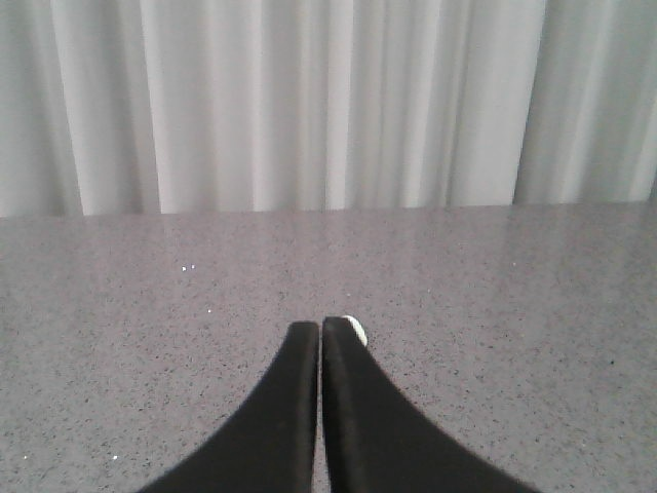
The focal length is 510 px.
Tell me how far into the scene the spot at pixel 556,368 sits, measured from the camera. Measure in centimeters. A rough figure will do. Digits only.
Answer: 46
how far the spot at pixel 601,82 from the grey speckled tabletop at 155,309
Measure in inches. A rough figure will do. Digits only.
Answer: 28
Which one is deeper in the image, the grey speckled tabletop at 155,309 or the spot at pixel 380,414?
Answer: grey speckled tabletop at 155,309
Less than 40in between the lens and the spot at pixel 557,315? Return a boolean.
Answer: True
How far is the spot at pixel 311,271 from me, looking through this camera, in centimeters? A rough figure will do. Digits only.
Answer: 62
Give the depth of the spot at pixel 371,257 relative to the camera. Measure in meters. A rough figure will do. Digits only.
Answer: 0.66
